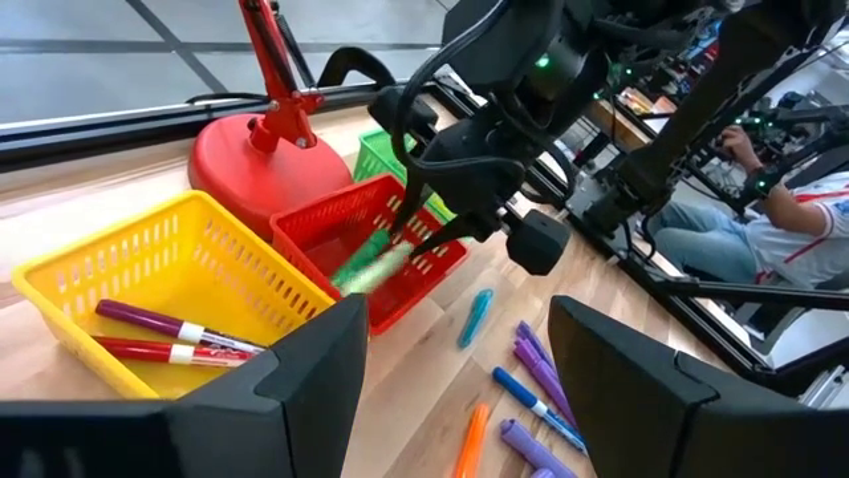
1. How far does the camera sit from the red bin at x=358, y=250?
Its depth is about 38.9 cm.
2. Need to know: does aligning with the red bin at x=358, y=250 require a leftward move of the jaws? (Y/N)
Y
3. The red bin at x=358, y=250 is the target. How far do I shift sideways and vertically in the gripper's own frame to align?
You'd move 7.3 cm to the left and 8.4 cm down.
